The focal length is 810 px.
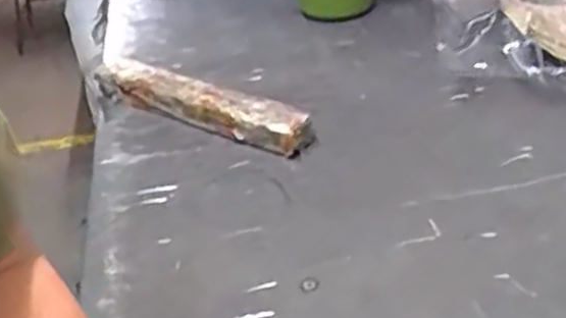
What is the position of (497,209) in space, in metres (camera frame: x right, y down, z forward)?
(0.165, 0.039, 0.618)

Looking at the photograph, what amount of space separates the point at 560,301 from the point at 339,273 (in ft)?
0.50

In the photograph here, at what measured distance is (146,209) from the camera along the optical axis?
0.68m

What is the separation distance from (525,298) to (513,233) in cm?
6.6

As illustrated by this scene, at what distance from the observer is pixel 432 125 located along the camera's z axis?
819mm

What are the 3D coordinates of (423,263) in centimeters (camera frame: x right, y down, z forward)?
(10.2, 7.6, 58.5)

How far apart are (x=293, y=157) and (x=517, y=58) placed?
9.84 inches

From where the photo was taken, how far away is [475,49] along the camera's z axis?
0.78 m

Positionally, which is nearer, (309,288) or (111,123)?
(309,288)

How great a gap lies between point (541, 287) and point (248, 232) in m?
0.23

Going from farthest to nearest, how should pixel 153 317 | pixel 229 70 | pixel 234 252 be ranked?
1. pixel 229 70
2. pixel 234 252
3. pixel 153 317

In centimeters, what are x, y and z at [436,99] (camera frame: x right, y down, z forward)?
(15.7, -6.1, 82.3)

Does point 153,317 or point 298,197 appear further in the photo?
point 298,197

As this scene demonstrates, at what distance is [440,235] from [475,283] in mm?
65

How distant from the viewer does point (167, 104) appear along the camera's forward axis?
827 millimetres

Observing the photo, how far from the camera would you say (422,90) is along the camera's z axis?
830 mm

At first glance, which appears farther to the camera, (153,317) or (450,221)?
(450,221)

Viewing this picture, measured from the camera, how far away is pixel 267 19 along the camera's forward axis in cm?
106.4

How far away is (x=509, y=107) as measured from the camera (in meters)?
0.77

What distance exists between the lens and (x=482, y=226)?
0.60 meters

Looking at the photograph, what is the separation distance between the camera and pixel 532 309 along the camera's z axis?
1.741ft

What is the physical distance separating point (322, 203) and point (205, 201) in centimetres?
10.0

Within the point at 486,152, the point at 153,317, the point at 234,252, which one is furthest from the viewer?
the point at 486,152
